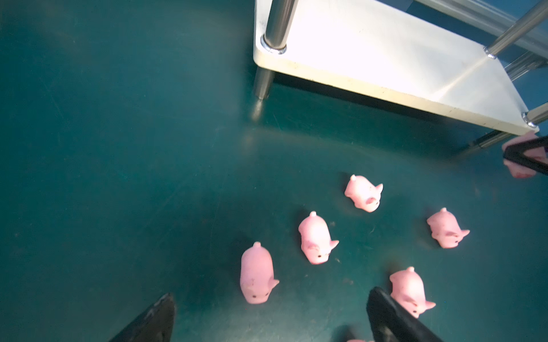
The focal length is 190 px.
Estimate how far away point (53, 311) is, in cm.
14.4
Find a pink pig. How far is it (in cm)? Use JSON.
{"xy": [257, 282], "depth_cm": 16.6}
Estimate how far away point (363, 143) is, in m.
0.29
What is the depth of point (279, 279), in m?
0.20
